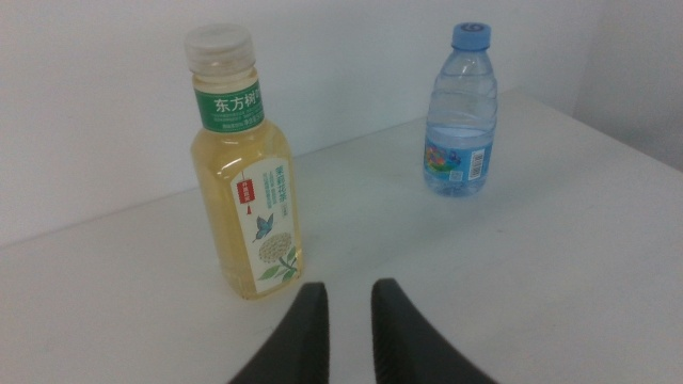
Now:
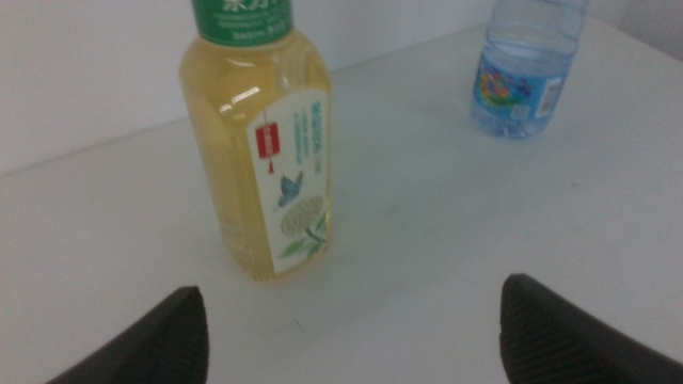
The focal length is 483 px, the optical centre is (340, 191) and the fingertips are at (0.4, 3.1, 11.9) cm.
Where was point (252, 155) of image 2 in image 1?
[235, 201]
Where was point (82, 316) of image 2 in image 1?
[117, 323]
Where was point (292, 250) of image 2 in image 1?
[269, 274]
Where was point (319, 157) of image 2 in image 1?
[285, 204]
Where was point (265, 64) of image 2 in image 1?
[245, 142]
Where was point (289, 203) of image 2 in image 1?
[264, 237]
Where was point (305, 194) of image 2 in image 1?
[276, 231]
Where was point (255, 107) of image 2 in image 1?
[237, 169]
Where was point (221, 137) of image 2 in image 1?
[216, 192]
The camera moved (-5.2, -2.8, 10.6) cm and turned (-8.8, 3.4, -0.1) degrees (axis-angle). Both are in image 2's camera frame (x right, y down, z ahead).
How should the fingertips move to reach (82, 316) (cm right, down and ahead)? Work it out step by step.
In image 1: (117, 323)
Lens distortion: small
Corrected for the turn = (117, 323) rotated by (8.8, -3.4, 0.1) degrees = (88, 248)
Shift in y = 248 - 316 = -68 px
Pixels from centre = 248 - 191 = 57 px
Depth = (focal length * move down - pixels from centre * move ahead) / shift = (483 * (-2.8) - 57 * 10.6) / (-68) = (-1352.4 - 604.2) / (-68) = -1956.6 / (-68) = 28.8 cm
Right of the camera = (x - centre x) * depth / focal length = (82 - 340) * 28.8 / 483 = -15.4 cm
Down from the camera = (y - centre y) * depth / focal length = (316 - 191) * 28.8 / 483 = 7.5 cm
From the fingertips = (right, down, depth) - fingertips = (-15.4, 7.5, 28.8) - (0.4, 3.1, 11.9) = (-15.8, 4.4, 16.9) cm
Between the fingers? no
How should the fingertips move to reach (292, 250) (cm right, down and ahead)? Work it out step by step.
In image 1: (269, 274)
Lens distortion: small
Corrected for the turn = (269, 274) rotated by (8.8, -3.4, 0.1) degrees = (241, 199)
Shift in x = 241 - 292 = -51 px
Pixels from centre = 241 - 340 = -99 px
Depth = (focal length * move right - pixels from centre * move ahead) / shift = (483 * (-5.2) - (-99) * 10.6) / (-51) = (-2511.6 - (-1049.4)) / (-51) = -1462.2 / (-51) = 28.7 cm
Right of the camera = (x - centre x) * depth / focal length = (292 - 340) * 28.7 / 483 = -2.9 cm
Down from the camera = (y - centre y) * depth / focal length = (250 - 191) * 28.7 / 483 = 3.5 cm
From the fingertips = (right, down, depth) - fingertips = (-2.9, 3.5, 28.7) - (0.4, 3.1, 11.9) = (-3.3, 0.4, 16.8) cm
Between the fingers? no
